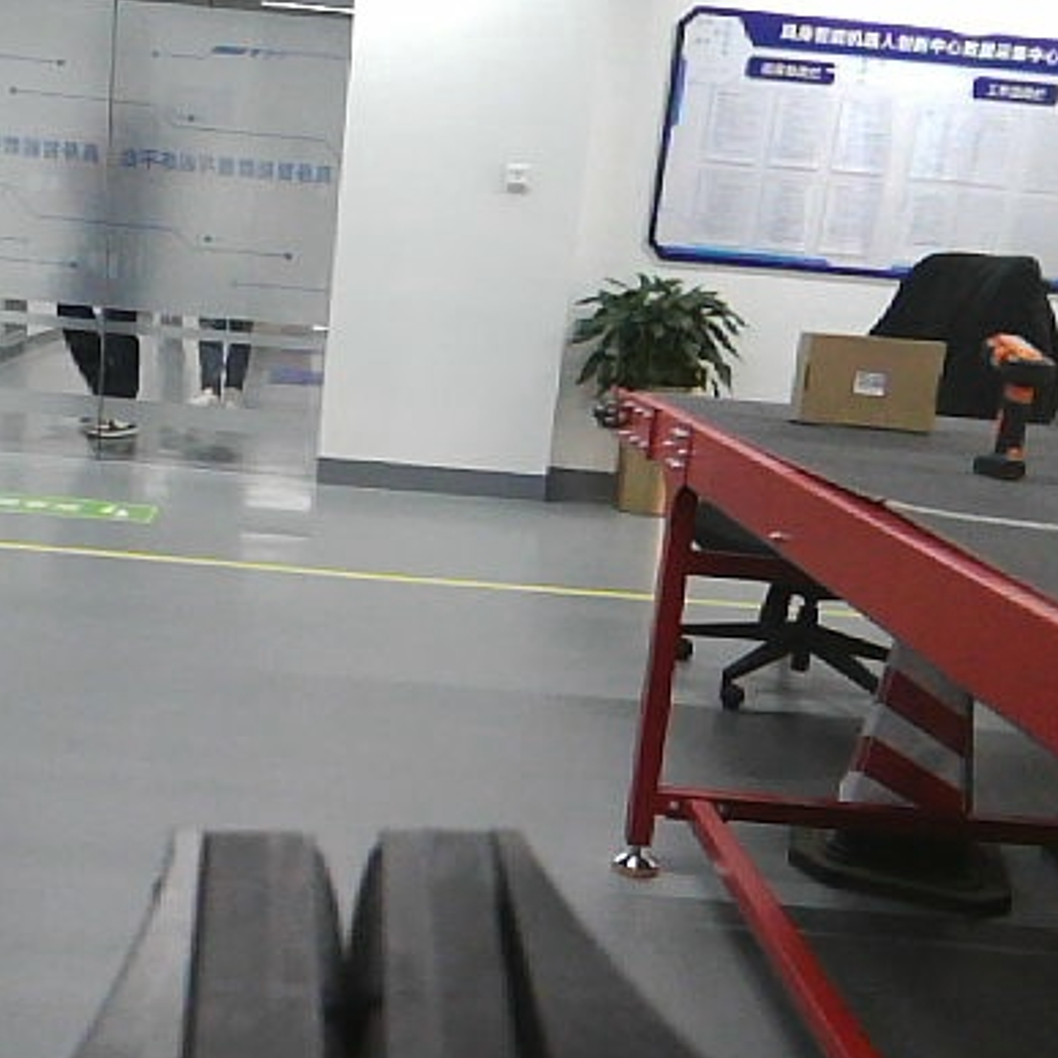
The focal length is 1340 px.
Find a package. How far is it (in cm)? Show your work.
Position in the image: (852, 380)
Edges: (798, 375), (936, 387)
Size in pixels = √((936 - 798)² + (387 - 375)²) = 139 px
True size ≈ 23.2 cm
Distance = focal length · true size / size in pixels = 1340 · 23.2 / 139 = 223.7 cm
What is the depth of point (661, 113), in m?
5.17
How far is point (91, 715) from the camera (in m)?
2.68
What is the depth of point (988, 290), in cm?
304.0
